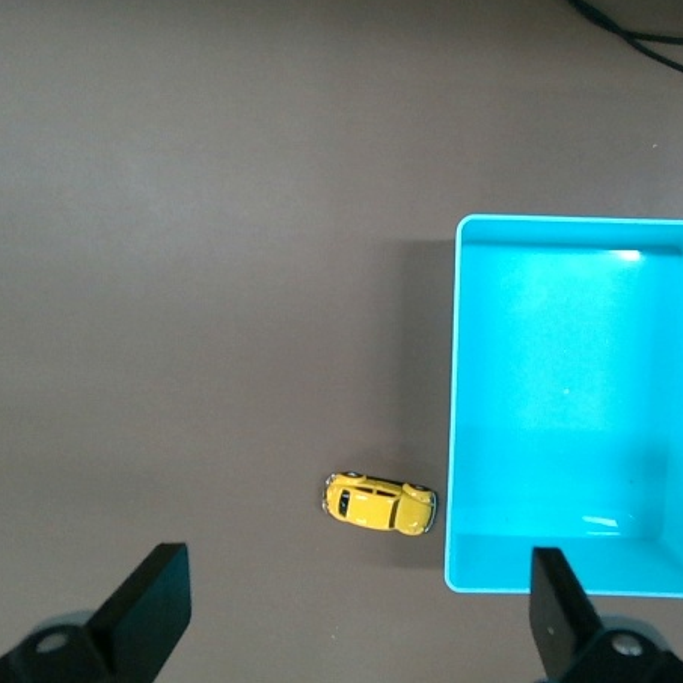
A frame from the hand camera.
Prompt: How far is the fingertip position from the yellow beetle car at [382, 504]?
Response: About 412 millimetres

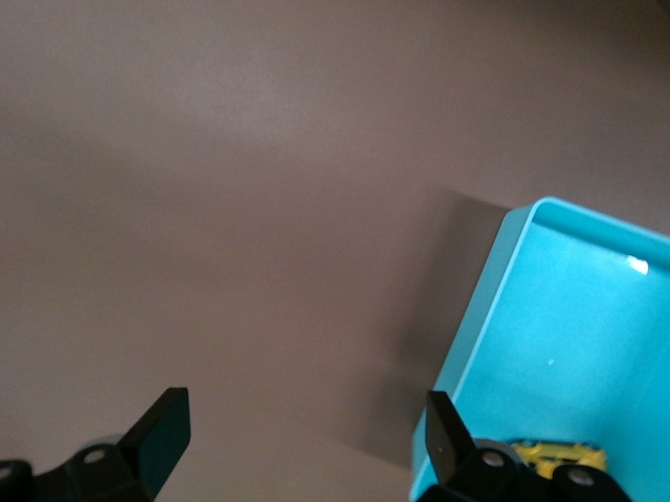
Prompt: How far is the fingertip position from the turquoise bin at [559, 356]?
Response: About 398 millimetres

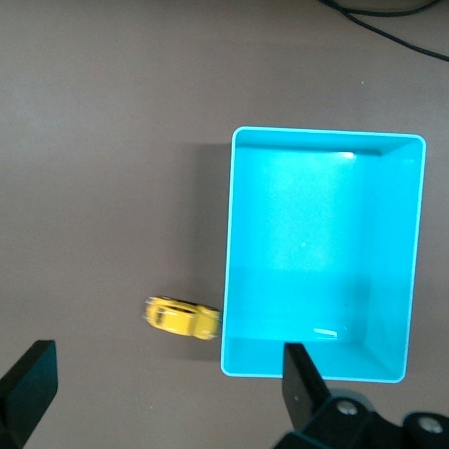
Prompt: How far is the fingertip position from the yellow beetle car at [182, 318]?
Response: About 414 millimetres

